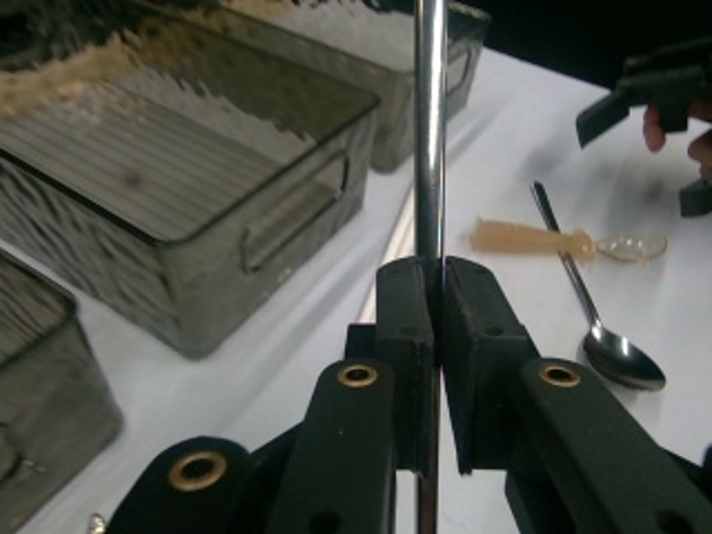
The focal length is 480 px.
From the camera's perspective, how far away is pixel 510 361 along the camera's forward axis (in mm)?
73

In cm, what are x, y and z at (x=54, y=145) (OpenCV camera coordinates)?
(-19.8, -8.0, 32.9)

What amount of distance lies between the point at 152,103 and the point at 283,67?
0.143 metres

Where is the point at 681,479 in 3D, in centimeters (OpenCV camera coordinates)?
(3.4, 2.2, 4.8)

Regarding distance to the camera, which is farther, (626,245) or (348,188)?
(626,245)

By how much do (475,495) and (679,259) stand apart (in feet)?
0.760

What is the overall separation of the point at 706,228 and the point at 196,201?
1.192 feet

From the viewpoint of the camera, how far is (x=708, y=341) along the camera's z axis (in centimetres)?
26.8

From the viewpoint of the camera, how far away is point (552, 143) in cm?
40.2

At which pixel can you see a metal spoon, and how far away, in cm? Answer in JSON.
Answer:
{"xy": [606, 345], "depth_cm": 25.1}

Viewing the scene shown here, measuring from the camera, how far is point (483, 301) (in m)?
0.083

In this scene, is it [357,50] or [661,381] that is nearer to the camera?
[661,381]

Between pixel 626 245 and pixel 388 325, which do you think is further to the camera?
pixel 626 245

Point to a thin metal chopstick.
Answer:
(430, 134)

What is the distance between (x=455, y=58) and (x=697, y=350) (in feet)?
0.841

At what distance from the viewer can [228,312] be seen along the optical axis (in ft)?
0.743

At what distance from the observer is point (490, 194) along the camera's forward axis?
34.4cm

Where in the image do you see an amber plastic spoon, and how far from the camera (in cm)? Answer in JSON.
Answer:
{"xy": [539, 239], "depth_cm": 29.9}

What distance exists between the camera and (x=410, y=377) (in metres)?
0.076

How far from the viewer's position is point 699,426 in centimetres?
23.0
